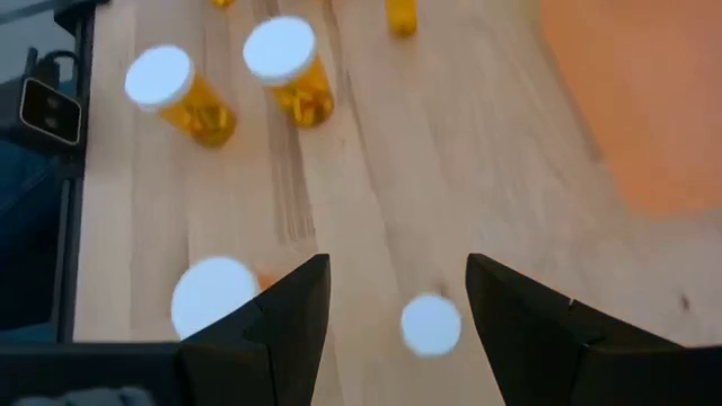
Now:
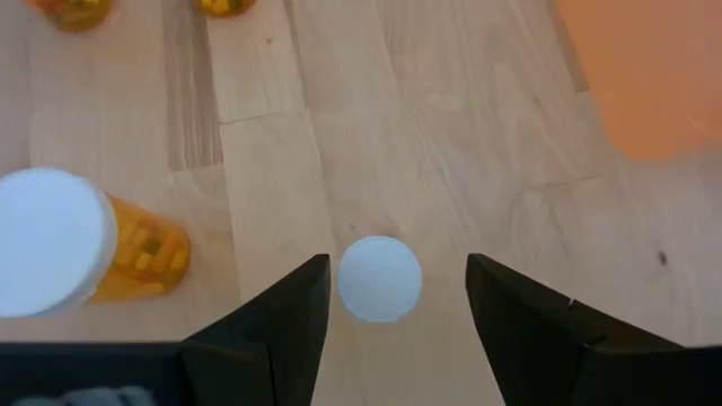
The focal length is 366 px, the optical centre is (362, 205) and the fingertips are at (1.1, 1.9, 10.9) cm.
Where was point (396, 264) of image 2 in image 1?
[441, 313]
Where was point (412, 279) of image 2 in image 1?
[452, 325]
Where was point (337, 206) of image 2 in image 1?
[401, 266]
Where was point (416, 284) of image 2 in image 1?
[455, 329]
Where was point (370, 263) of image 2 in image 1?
[423, 313]
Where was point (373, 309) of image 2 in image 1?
[424, 347]
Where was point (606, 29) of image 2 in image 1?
[616, 107]
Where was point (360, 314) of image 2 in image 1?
[414, 349]
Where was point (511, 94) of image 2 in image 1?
[536, 168]
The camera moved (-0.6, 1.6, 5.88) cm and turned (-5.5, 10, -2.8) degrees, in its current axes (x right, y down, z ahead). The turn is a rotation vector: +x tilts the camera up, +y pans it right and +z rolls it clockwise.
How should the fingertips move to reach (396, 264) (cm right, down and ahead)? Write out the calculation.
In image 1: (441, 313)
Lens distortion: small
Corrected for the turn = (441, 313) rotated by (5.5, -10, 2.8) degrees = (371, 276)
Parallax in x = 371 - 396 = -25 px
Pixels from centre = 371 - 362 = 9 px
Depth = (focal length * move right - pixels from centre * move ahead) / parallax = (366 * (-0.6) - 9 * 5.88) / (-25) = (-219.6 - 52.92) / (-25) = -272.52 / (-25) = 10.9 cm
Right of the camera = (x - centre x) * depth / focal length = (396 - 362) * 10.9 / 366 = 1.0 cm
Down from the camera = (y - centre y) * depth / focal length = (264 - 205) * 10.9 / 366 = 1.8 cm
Offset = (right, down, depth) - fingertips = (1.0, 1.8, 10.9) - (1.1, 1.9, 10.9) = (-0.1, -0.1, 0.0) cm
If I closed now, would that point be between the fingertips? yes
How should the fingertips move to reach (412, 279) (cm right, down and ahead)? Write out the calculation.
In image 1: (452, 325)
Lens distortion: small
Corrected for the turn = (452, 325) rotated by (5.5, -10, 2.8) degrees = (380, 287)
Parallax in x = 380 - 412 = -32 px
Pixels from centre = 380 - 362 = 18 px
Depth = (focal length * move right - pixels from centre * move ahead) / parallax = (366 * (-0.6) - 18 * 5.88) / (-32) = (-219.6 - 105.84) / (-32) = -325.44 / (-32) = 10.2 cm
Right of the camera = (x - centre x) * depth / focal length = (412 - 362) * 10.2 / 366 = 1.4 cm
Down from the camera = (y - centre y) * depth / focal length = (279 - 205) * 10.2 / 366 = 2.1 cm
Offset = (right, down, depth) - fingertips = (1.4, 2.1, 10.2) - (1.1, 1.9, 10.9) = (0.3, 0.2, -0.7) cm
If I closed now, would that point be between the fingertips? yes
